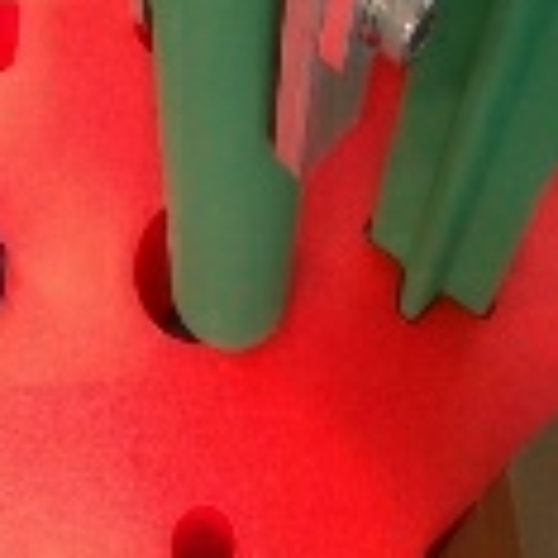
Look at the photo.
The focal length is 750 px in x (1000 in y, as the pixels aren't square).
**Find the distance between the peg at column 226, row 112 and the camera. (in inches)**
5.5

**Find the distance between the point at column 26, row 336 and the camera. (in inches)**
7.6

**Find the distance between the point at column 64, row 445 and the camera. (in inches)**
7.2

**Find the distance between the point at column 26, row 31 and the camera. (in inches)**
9.2

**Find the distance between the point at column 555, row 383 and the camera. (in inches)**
7.9

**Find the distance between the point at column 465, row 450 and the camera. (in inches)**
7.6

